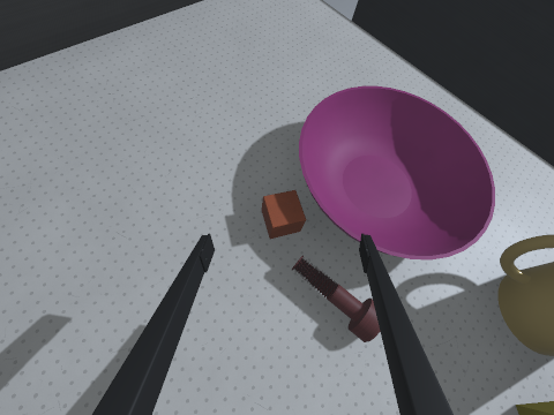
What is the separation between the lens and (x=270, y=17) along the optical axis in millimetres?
391

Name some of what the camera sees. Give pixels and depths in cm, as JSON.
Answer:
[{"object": "bolt", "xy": [343, 300], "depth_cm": 20.9}, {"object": "block", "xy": [283, 213], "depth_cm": 22.8}, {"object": "bowl", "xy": [396, 172], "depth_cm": 29.1}]

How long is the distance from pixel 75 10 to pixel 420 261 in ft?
1.447

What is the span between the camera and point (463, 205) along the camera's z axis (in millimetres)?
251

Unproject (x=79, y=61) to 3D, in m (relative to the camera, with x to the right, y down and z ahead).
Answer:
(-0.217, -0.162, 0.316)

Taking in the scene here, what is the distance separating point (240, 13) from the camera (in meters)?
0.387

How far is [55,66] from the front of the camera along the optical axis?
31.0cm

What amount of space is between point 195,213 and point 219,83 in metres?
0.168

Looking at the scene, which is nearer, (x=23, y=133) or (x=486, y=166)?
(x=486, y=166)

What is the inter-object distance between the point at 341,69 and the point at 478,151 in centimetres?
20.0

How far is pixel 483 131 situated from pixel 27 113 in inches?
20.23

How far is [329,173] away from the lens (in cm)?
27.7

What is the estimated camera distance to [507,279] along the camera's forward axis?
24.6 centimetres

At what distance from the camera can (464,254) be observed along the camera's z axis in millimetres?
261

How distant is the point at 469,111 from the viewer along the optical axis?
0.352 meters

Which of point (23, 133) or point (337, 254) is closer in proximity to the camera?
point (337, 254)

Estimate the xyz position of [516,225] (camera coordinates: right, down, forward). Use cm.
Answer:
(26.3, 2.0, 28.1)
